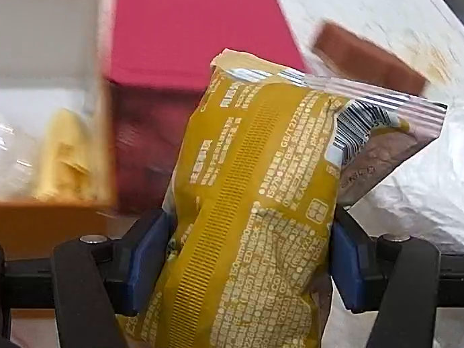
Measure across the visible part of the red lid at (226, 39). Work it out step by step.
True span ≈ 11.2 cm
Endpoints: (112, 29), (297, 46)
Span in pixels = √((297 - 112)² + (46 - 29)²) = 186 px
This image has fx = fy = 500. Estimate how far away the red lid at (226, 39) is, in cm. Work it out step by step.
Distance from the camera = focal length · true span / span in pixels = 500 · 11.2 / 186 = 30.1 cm
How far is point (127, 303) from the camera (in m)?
0.098
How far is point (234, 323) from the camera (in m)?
0.114
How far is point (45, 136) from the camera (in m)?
0.312
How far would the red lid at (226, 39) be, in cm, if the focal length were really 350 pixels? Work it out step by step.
Distance from the camera = focal length · true span / span in pixels = 350 · 11.2 / 186 = 21.1 cm
